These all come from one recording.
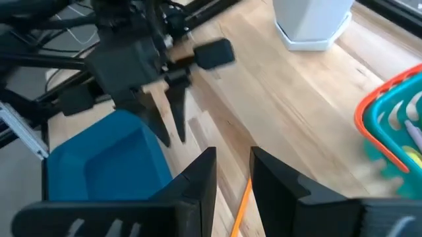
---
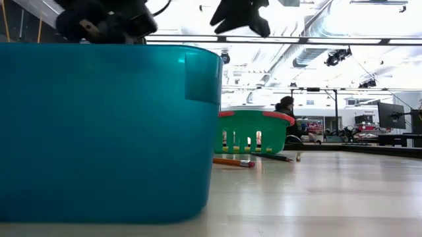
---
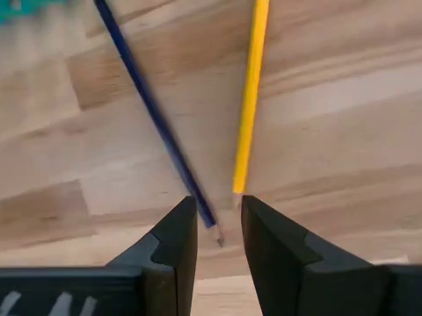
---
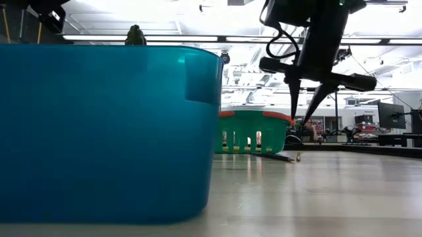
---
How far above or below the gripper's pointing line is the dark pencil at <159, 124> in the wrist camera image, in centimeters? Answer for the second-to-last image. Up by 1.2 cm.
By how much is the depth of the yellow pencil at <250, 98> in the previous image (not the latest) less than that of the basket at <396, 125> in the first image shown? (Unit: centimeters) 13.6 cm.
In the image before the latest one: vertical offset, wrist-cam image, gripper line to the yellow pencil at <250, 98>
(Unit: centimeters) Up by 3.1 cm.
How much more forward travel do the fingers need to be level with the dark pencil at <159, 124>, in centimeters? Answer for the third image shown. 8.3 cm.
